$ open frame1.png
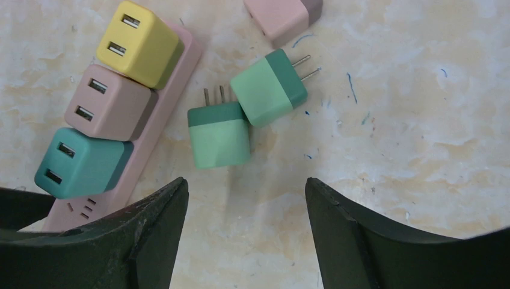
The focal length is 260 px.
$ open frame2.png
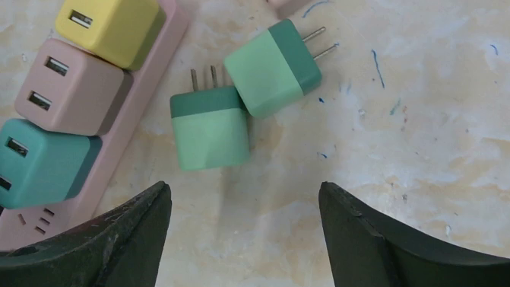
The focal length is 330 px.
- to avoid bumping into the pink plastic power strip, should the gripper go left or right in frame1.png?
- Right.
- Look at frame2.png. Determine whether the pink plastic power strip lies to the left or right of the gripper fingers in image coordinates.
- Left.
